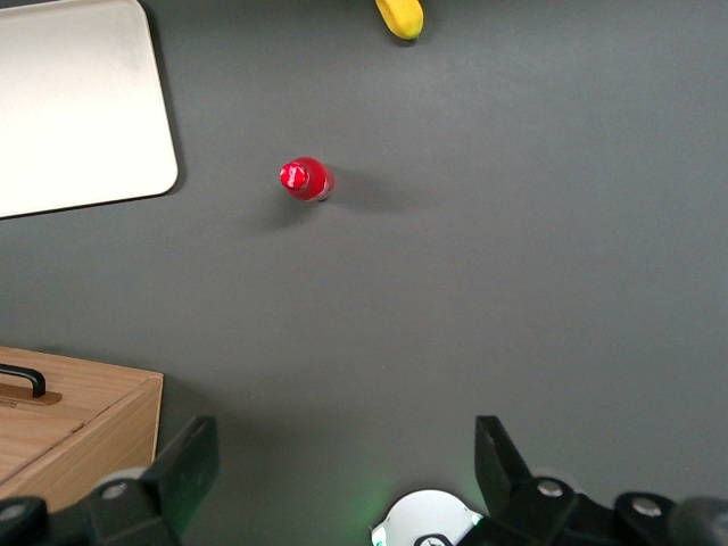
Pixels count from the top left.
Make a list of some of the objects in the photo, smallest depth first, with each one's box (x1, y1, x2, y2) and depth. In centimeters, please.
- red bottle: [280, 157, 336, 201]; 51.0 cm
- wooden box: [0, 347, 163, 512]; 53.7 cm
- white tray: [0, 0, 177, 217]; 62.6 cm

